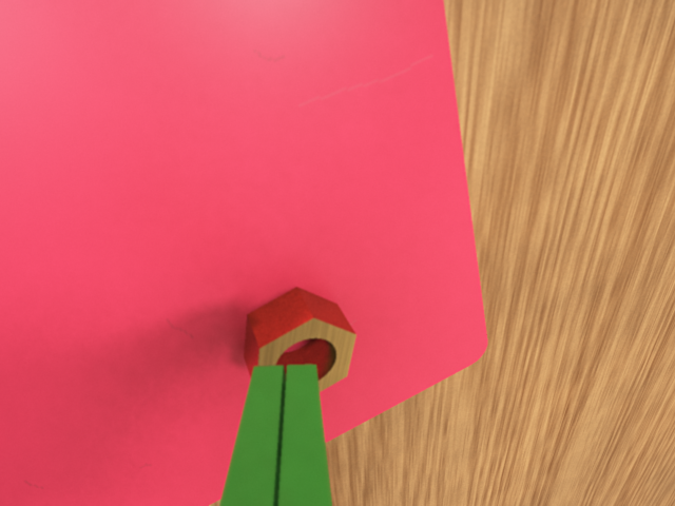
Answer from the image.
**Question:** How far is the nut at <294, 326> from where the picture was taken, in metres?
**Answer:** ~0.123 m

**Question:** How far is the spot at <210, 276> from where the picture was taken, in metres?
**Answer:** ~0.122 m

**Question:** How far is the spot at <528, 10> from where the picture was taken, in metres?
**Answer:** ~0.118 m

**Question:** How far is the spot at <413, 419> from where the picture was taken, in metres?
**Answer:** ~0.190 m

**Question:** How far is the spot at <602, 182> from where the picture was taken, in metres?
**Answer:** ~0.159 m

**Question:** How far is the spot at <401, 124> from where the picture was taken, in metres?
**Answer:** ~0.119 m

